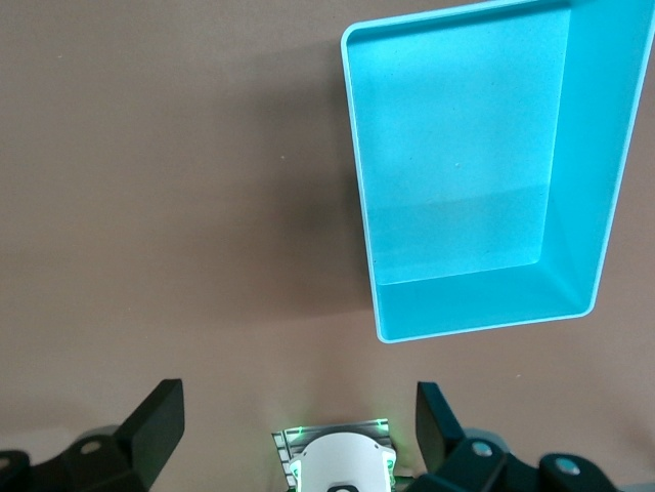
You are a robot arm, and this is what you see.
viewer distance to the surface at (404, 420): 66.5 cm
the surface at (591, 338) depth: 58.9 cm
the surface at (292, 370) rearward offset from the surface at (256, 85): 19.4 cm
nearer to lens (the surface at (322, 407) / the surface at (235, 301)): the surface at (235, 301)
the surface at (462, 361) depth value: 60.2 cm
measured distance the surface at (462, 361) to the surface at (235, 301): 35.0 cm
